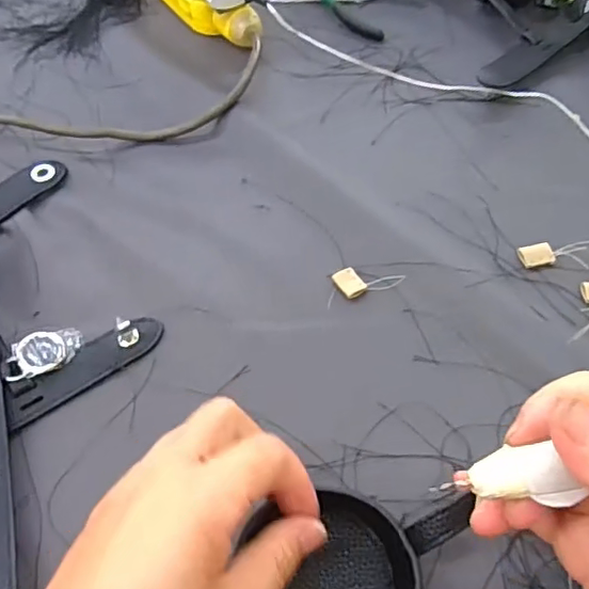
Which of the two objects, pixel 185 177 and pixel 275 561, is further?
pixel 185 177

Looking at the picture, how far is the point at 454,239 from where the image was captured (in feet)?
1.30

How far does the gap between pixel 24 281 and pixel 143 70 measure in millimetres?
239

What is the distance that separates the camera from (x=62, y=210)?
43.5 cm

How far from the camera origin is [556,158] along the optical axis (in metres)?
0.43

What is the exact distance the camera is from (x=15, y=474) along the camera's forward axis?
32.1 centimetres

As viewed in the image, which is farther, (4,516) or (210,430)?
(4,516)

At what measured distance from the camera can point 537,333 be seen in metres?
0.35

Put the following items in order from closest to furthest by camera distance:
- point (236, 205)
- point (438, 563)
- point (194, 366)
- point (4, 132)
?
point (438, 563), point (194, 366), point (236, 205), point (4, 132)

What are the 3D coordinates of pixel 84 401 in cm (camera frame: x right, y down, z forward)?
(-12.1, 6.2, 34.6)

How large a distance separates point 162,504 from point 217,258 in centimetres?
21.5

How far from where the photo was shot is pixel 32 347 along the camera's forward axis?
1.165ft

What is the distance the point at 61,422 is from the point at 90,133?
0.24 meters

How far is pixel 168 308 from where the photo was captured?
1.238 ft

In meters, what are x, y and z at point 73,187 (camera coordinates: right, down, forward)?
(-0.165, -0.080, 0.446)

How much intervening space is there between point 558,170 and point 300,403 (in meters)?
0.25

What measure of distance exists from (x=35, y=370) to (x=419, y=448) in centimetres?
22.3

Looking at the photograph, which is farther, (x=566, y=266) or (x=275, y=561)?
(x=566, y=266)

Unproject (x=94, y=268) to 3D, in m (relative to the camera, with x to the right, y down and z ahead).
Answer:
(-0.134, -0.018, 0.401)

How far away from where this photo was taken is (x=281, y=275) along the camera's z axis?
391mm

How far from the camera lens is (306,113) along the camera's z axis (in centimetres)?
47.7

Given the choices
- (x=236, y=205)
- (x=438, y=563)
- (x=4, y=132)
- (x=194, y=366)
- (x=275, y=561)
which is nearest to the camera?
(x=275, y=561)

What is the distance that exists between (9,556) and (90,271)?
0.596 ft
